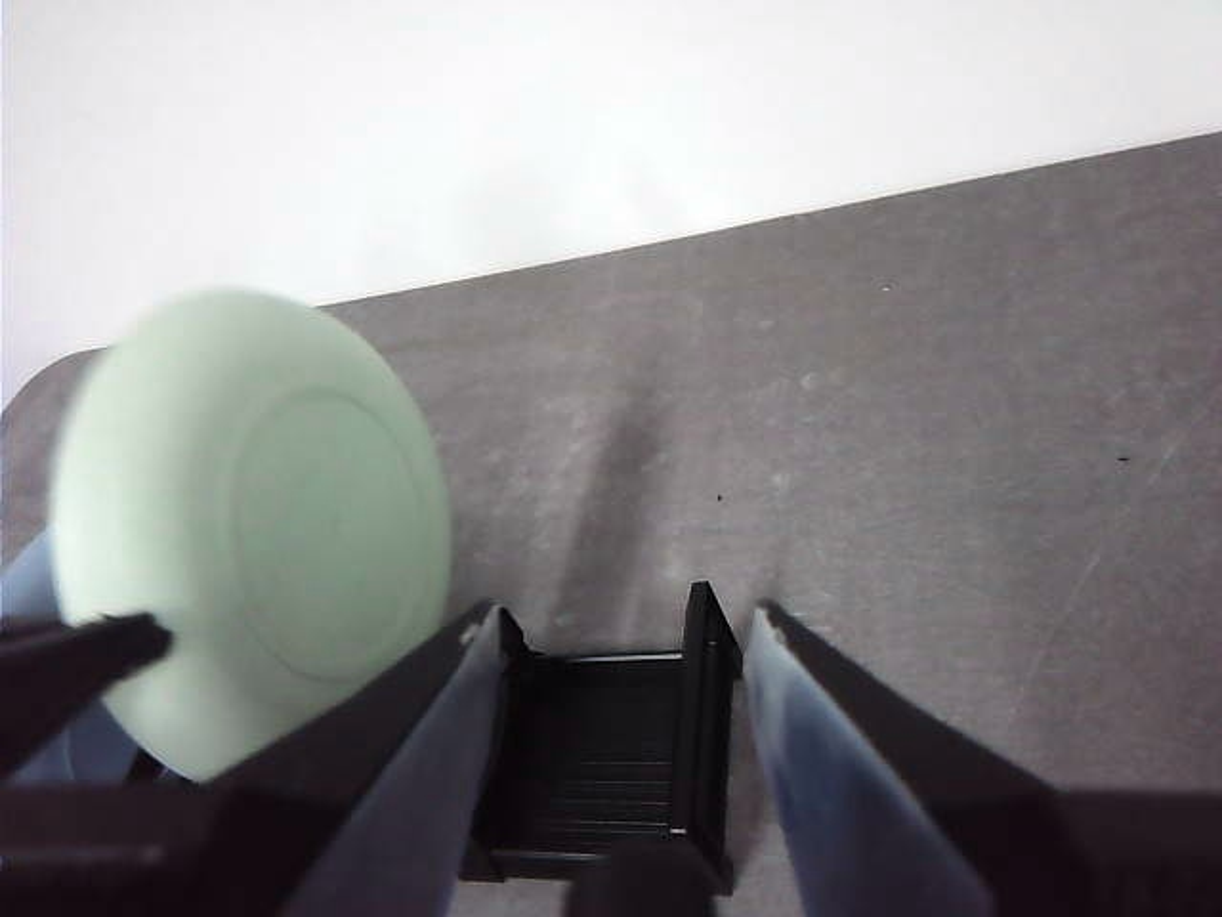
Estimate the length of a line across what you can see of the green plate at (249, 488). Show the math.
Actual size ≈ 16.7 cm
Edges: (63, 615), (417, 407)
Apparent size = √((417 − 63)² + (615 − 407)²) = 411 px
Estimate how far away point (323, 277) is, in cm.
83.4
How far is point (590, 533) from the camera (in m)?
0.56
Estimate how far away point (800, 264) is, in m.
0.66
